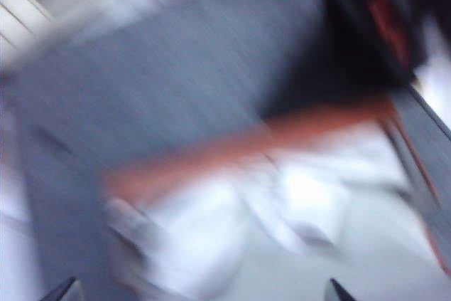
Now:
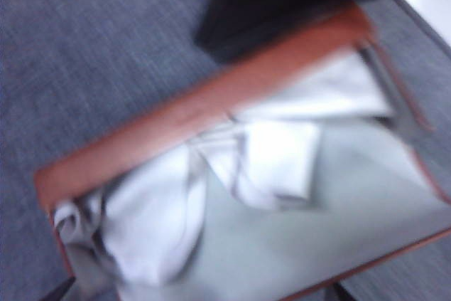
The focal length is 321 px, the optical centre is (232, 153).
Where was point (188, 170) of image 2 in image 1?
[235, 205]
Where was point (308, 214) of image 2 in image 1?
[330, 263]
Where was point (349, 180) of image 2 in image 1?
[369, 239]
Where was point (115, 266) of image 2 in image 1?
[158, 277]
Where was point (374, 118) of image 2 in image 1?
[396, 191]
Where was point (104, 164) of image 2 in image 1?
[174, 186]
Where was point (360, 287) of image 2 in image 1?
out of view
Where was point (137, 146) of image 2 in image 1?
[202, 177]
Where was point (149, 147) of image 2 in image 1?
[211, 179]
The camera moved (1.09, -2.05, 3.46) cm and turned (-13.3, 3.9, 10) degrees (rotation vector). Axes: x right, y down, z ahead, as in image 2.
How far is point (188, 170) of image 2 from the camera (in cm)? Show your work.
Same point in image 1: (235, 205)
Lens distortion: small
Corrected for the turn = (235, 205) rotated by (13.3, -3.9, -10) degrees = (216, 131)
Parallax in y = 131 - 170 = -39 px
Pixels from centre = 131 - 153 = -22 px
Depth = (focal length · move down - pixels from centre · move ahead) / parallax = (321 · (-2.05) - (-22) · 3.46) / (-39) = (-658.05 - (-76.12)) / (-39) = -581.93 / (-39) = 14.9 cm
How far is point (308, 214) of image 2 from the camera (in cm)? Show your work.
Same point in image 1: (330, 263)
Lens distortion: small
Corrected for the turn = (330, 263) rotated by (13.3, -3.9, -10) degrees = (313, 168)
Parallax in y = 168 - 214 = -46 px
Pixels from centre = 168 - 153 = 15 px
Depth = (focal length · move down - pixels from centre · move ahead) / parallax = (321 · (-2.05) - 15 · 3.46) / (-46) = (-658.05 - 51.9) / (-46) = -709.95 / (-46) = 15.4 cm
